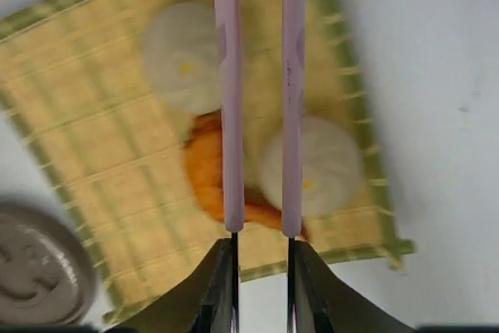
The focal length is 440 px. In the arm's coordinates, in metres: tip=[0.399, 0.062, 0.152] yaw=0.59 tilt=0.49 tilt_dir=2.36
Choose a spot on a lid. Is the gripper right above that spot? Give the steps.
Lid: at (11, 266)
Going straight down, the gripper lands at: (284, 155)
Error right in the image ~ -0.208 m
Error up in the image ~ -0.105 m
Image right, in the arm's axes = (cos(yaw), sin(yaw)) = (cos(0.59), sin(0.59)) = (0.831, 0.556)
Image up, in the arm's axes = (-sin(yaw), cos(yaw)) = (-0.556, 0.831)
Move = error right * image right + error up * image up = -0.208 * (0.831, 0.556) + (-0.105) * (-0.556, 0.831) = (-0.114, -0.203) m
Target = tip + move = (0.399, 0.062) + (-0.114, -0.203) = (0.285, -0.141) m
Distance to move = sqrt((-0.114)**2 + (-0.203)**2) = 0.233 m
Lined up (within 0.02 m)? 0.233 >= 0.02, so no
